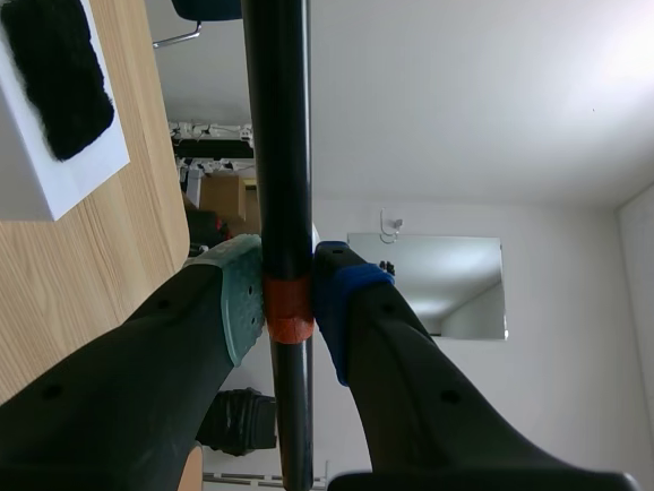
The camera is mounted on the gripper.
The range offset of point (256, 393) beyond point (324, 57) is 0.76 m.
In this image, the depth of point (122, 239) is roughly 0.53 m.
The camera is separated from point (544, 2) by 1.31 m.
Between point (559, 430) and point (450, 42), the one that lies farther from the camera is point (559, 430).
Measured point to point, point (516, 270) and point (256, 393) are 1.70 m apart.
